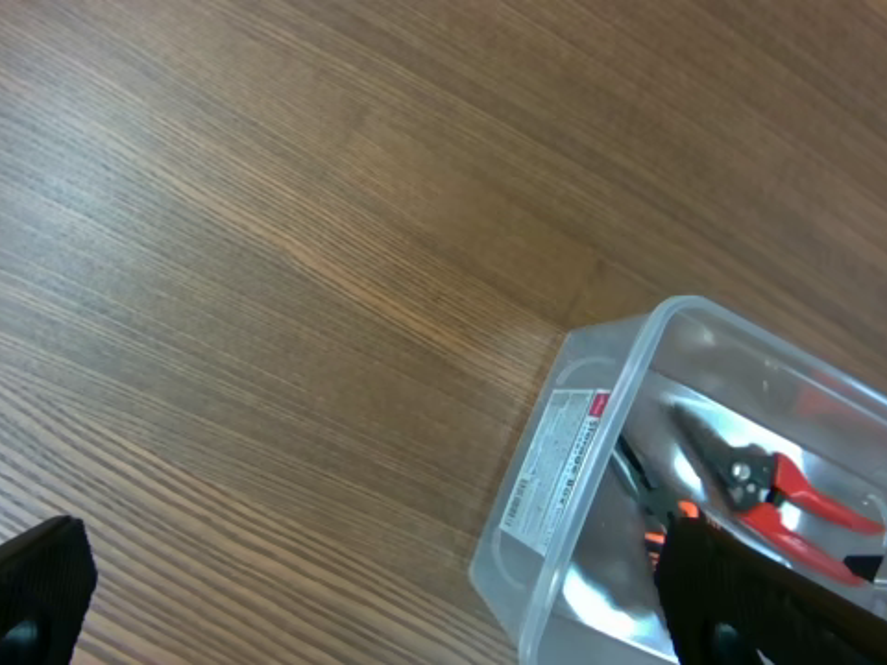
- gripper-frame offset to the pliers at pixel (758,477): right: 24 cm, down: 17 cm and forward: 22 cm
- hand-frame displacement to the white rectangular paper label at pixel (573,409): right: 10 cm, down: 9 cm and forward: 18 cm
